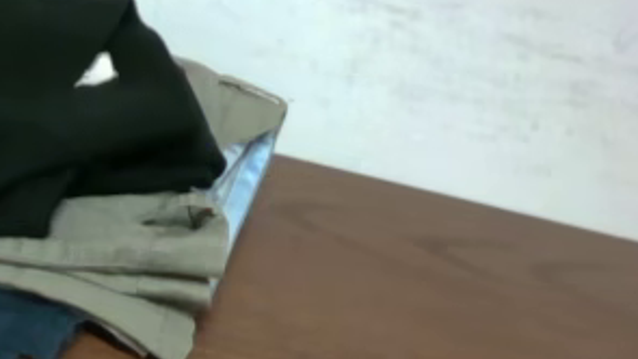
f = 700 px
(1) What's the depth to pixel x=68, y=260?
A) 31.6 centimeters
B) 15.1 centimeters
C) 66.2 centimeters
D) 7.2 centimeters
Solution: A
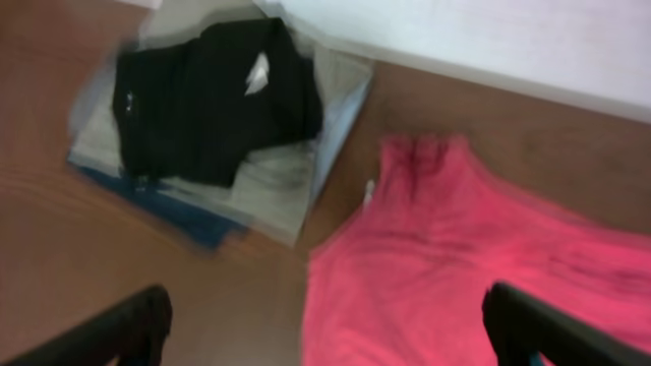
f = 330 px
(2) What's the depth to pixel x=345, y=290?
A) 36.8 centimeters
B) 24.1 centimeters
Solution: A
